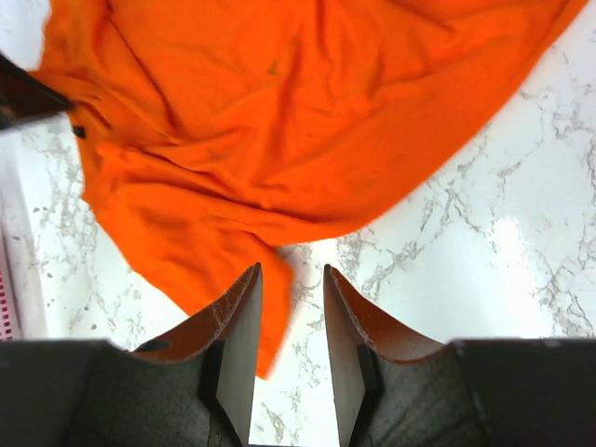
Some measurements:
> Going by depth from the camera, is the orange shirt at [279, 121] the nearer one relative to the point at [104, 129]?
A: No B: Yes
B
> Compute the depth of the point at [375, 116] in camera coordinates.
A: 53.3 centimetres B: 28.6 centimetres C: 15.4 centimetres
B
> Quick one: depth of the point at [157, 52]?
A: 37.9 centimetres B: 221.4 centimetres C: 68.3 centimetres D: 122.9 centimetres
A
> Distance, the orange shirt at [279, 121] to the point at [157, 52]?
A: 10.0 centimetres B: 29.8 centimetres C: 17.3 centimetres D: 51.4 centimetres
C
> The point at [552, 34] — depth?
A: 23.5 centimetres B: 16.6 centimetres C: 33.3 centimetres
A
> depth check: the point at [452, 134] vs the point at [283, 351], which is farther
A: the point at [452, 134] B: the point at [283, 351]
B
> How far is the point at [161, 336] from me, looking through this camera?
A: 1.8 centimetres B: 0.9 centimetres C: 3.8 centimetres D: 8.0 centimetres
D
